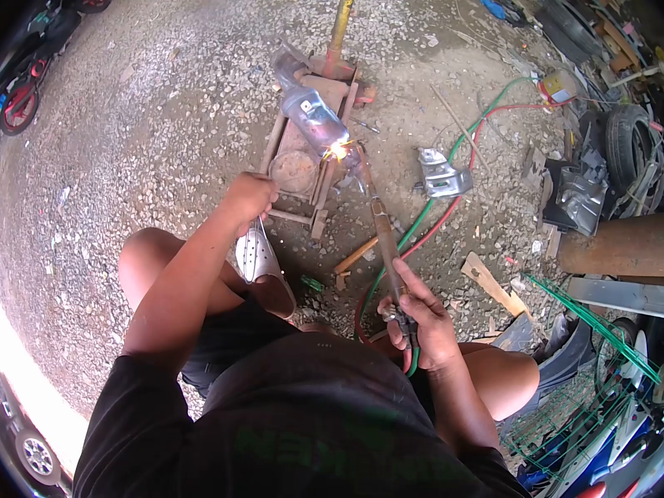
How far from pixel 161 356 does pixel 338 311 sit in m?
0.61

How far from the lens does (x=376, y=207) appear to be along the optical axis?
0.44 metres

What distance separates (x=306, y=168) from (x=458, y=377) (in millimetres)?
554

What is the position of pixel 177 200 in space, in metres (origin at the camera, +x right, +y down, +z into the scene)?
(-0.557, -0.176, 0.785)

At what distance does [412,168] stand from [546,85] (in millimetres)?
1111

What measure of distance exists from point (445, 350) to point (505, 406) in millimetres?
215

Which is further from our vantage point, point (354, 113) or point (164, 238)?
point (354, 113)

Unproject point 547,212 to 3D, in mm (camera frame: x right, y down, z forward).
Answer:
(863, -150, 748)

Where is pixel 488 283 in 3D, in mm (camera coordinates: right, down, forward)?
(582, 126, 817)

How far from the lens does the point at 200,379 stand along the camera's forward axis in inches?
14.52

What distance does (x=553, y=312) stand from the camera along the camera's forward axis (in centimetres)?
81.6

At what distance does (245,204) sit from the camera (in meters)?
0.35

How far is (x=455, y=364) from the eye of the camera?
323 mm

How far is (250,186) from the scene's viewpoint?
36.3 centimetres

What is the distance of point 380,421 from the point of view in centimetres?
24.2

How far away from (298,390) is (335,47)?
77.4 cm

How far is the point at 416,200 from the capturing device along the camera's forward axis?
821mm

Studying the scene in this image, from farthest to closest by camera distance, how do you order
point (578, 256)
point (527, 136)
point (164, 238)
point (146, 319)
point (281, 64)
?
point (527, 136)
point (578, 256)
point (281, 64)
point (164, 238)
point (146, 319)

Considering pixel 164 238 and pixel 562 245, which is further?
pixel 562 245

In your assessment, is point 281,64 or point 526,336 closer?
point 281,64

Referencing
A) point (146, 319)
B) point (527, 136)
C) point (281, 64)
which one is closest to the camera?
point (146, 319)

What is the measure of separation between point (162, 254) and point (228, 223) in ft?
0.39

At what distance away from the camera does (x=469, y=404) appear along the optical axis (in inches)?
12.11
